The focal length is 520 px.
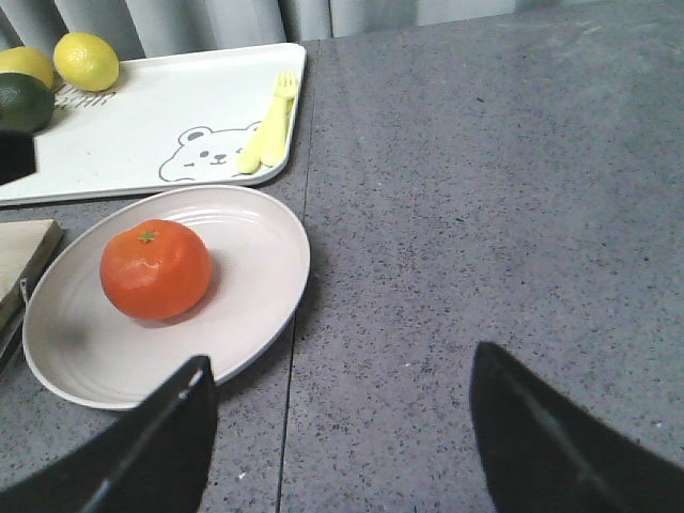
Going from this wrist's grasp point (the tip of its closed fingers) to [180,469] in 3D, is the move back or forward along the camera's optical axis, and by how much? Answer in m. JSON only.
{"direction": "back", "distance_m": 0.027}

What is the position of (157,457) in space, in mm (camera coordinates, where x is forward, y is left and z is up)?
(80, 27, -32)

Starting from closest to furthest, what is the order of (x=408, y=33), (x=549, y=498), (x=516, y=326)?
(x=549, y=498) < (x=516, y=326) < (x=408, y=33)

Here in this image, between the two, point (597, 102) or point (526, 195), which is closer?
point (526, 195)

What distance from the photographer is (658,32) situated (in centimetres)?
56.8

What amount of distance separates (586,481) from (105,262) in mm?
339

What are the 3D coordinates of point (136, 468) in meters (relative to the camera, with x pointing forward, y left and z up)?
(0.073, 0.028, -0.031)

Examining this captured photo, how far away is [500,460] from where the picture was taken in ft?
0.322

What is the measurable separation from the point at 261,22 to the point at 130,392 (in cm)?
50.3

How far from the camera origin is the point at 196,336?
14.12 inches

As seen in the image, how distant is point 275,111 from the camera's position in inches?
20.94

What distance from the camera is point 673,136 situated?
0.440 metres

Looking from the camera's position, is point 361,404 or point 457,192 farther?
point 457,192

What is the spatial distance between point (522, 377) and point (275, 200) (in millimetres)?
328

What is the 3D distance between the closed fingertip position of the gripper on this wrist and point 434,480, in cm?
18.4

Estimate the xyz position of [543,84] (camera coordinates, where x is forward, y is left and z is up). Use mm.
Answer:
(525, -203, 158)

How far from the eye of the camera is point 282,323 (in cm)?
32.2

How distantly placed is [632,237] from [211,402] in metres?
0.351

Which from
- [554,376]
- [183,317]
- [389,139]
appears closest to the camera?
[554,376]

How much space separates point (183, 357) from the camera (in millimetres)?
348

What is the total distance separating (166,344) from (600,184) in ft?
1.127

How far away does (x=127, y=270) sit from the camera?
340 mm

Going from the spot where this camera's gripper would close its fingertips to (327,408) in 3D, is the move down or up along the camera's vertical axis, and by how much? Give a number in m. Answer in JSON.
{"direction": "down", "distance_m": 0.064}

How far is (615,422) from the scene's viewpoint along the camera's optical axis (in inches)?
11.01

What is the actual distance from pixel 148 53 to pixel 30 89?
0.178m

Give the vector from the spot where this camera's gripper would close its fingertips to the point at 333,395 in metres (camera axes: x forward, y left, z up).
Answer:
(0.196, 0.006, -0.058)

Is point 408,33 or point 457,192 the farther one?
point 408,33
